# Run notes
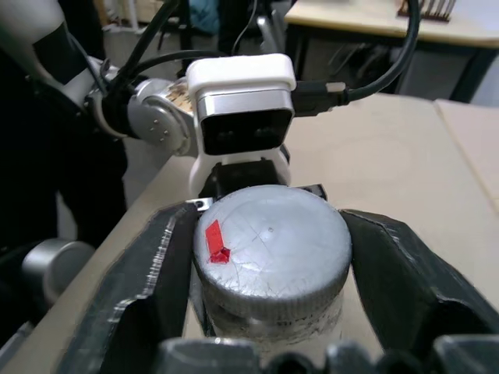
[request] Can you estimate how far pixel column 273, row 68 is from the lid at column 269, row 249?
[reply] 0.078 metres.
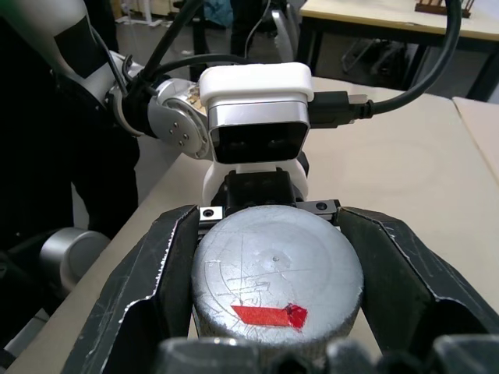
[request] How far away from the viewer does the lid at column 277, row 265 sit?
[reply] 0.079 metres.
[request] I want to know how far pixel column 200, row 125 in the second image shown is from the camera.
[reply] 0.245 metres.
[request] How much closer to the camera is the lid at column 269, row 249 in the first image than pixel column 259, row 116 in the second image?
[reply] 0.028 metres.
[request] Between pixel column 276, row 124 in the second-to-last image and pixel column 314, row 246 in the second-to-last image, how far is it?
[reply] 0.068 metres.
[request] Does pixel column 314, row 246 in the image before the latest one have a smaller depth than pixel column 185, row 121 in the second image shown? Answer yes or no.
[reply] Yes.
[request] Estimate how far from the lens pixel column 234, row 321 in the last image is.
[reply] 0.068 metres.
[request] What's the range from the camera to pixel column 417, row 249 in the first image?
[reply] 0.069 metres.
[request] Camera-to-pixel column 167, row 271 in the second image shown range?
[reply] 0.065 metres.
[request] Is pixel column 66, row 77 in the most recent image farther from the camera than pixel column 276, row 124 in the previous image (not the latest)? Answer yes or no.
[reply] Yes.
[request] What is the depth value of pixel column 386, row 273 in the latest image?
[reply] 0.073 metres.
